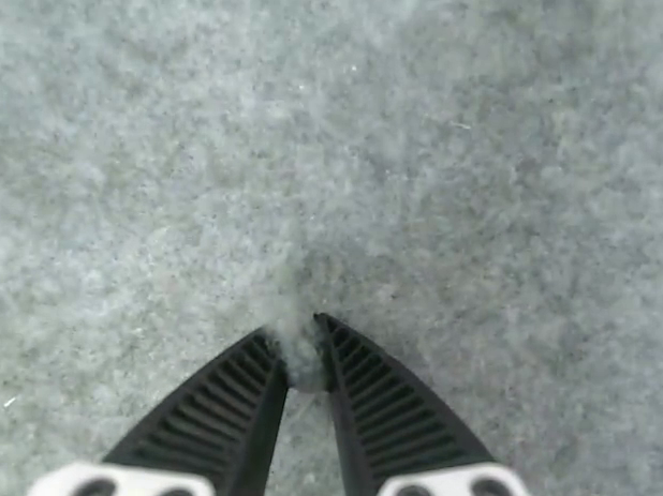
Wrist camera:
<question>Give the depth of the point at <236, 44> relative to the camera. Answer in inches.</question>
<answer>5.2 in</answer>
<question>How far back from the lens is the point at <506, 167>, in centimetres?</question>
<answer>12.5 cm</answer>
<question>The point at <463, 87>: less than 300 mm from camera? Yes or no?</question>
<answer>yes</answer>
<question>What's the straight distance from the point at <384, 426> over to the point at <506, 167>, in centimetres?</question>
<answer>7.4 cm</answer>
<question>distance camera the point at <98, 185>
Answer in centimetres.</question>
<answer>13.4 cm</answer>
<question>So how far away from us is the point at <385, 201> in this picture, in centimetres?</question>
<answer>12.7 cm</answer>
